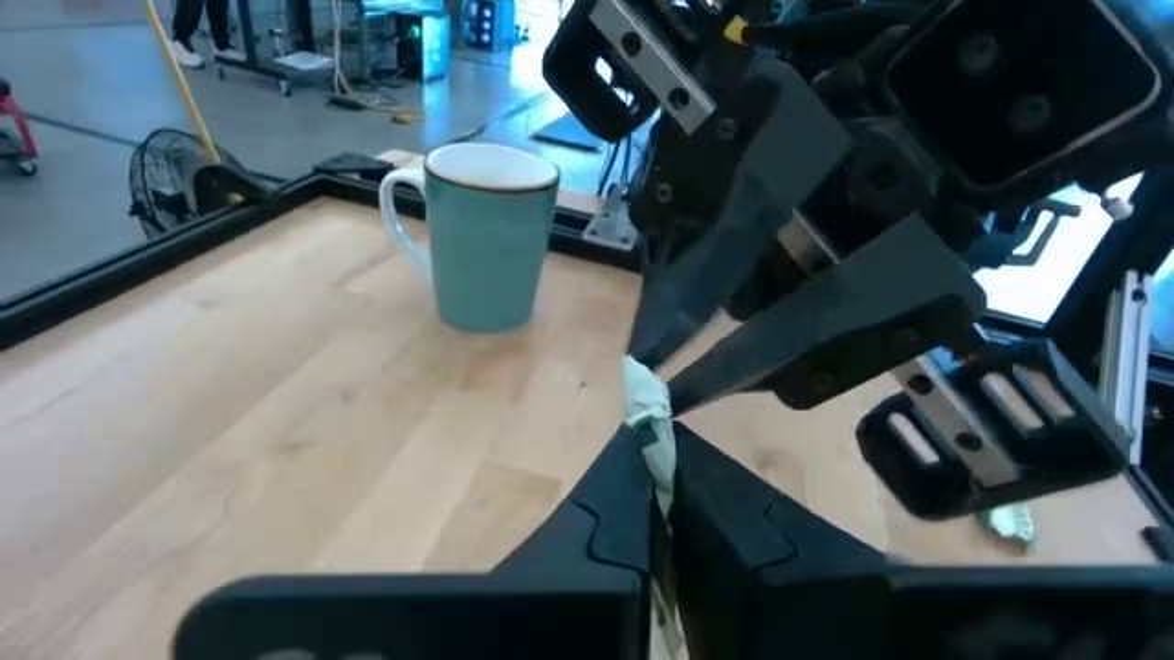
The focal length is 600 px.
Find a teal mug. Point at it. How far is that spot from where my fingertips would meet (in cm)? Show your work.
Where the fingertips would meet: pixel (647, 440), depth ≈ 11.0 cm
Teal mug: pixel (487, 184), depth ≈ 38.5 cm
Ahead = object depth − fingertip depth = 38.5 − 11.0 = 27.5 cm
Right of the fingertips ≈ -7.8 cm
Down from the fingertips ≈ -11.8 cm
Distance = √(ahead² + right² + down²) = √(27.5² + (-7.8)² + (-11.8)²) = 30.9 cm
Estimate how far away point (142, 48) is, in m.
4.481
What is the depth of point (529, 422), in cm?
37.5
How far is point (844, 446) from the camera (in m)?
0.401
